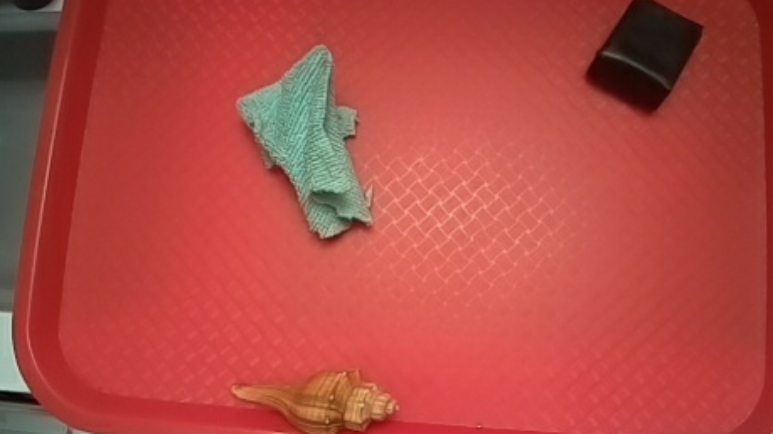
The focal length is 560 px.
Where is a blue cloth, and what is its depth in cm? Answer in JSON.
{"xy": [309, 137], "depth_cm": 27.5}
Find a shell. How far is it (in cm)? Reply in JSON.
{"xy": [322, 401], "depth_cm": 27.3}
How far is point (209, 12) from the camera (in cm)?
30.9
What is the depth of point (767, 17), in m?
0.30
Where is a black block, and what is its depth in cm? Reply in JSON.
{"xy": [644, 51], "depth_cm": 28.4}
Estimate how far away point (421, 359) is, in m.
0.29
